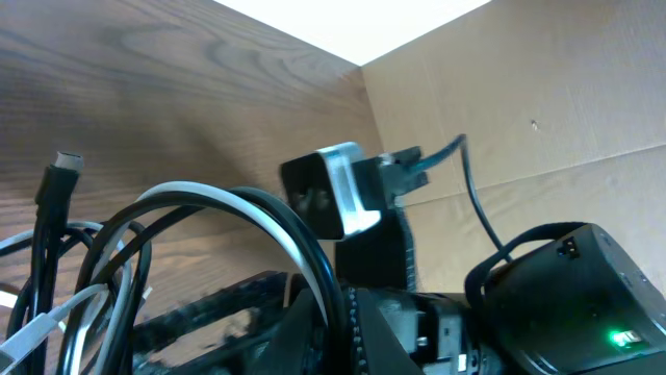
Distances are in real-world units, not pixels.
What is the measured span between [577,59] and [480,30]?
0.692 feet

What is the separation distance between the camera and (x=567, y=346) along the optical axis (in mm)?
144

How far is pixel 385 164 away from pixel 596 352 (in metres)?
0.117

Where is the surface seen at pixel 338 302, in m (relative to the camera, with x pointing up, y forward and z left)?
(-0.028, 0.082, -0.001)

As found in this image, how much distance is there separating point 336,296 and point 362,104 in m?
0.850

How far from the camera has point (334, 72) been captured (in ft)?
2.609

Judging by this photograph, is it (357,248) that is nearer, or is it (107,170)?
(357,248)

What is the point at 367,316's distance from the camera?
0.075 metres

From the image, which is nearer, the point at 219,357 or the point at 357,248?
the point at 219,357

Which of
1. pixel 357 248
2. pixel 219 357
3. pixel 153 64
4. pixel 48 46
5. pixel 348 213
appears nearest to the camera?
pixel 219 357

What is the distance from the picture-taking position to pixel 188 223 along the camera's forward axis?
0.369 metres

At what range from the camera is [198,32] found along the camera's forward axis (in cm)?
45.1

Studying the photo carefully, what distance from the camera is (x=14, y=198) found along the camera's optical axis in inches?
9.80

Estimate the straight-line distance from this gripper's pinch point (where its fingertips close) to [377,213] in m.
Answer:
0.059

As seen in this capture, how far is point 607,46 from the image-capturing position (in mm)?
666

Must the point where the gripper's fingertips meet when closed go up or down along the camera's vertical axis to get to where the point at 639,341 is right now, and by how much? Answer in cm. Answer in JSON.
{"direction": "down", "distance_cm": 2.5}

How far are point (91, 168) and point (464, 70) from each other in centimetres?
77.9

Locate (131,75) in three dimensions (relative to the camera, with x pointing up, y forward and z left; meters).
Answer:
(0.118, 0.353, 0.215)

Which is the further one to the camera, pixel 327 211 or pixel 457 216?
pixel 457 216

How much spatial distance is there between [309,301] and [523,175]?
0.823 meters

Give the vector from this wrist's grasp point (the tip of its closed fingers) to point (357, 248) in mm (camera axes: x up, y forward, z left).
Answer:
(1, 88, -13)

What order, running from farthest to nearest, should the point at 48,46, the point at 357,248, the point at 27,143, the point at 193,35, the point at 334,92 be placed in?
the point at 334,92 > the point at 193,35 > the point at 48,46 > the point at 27,143 > the point at 357,248

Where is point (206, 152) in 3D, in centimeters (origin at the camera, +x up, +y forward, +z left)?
(4.3, 41.3, 15.8)

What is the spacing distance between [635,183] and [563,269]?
0.737 metres

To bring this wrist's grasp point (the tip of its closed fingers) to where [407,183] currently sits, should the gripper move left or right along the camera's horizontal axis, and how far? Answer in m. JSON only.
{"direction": "right", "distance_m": 0.034}

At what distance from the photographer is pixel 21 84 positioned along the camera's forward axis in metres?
0.270

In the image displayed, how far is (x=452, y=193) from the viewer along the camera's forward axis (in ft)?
2.832
